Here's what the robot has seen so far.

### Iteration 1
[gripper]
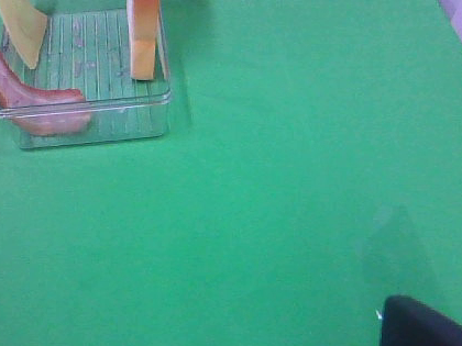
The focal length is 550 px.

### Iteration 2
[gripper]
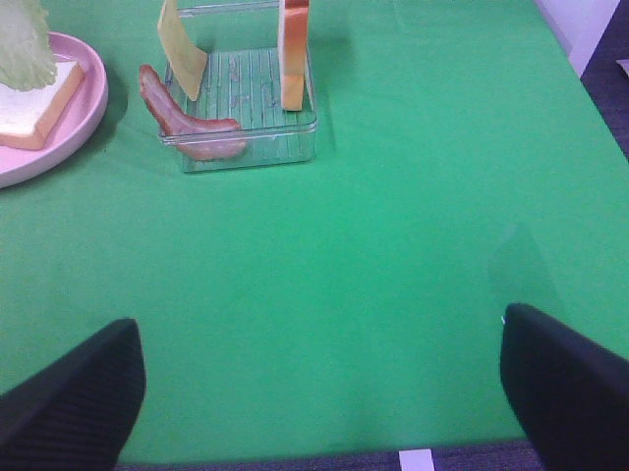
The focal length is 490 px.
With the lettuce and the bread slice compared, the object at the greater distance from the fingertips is the lettuce.
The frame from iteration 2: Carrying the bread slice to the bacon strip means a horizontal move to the left in the frame.
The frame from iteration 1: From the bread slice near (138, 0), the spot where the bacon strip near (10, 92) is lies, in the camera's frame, 97mm left, 70mm down and 0mm back.
